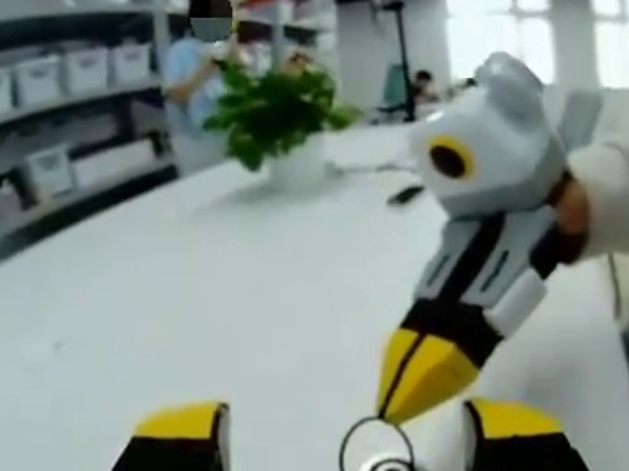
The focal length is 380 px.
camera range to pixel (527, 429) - 8 centimeters
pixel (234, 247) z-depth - 61 centimeters
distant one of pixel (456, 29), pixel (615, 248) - pixel (456, 29)
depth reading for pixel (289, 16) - 344 centimeters
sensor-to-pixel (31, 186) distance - 178 centimeters
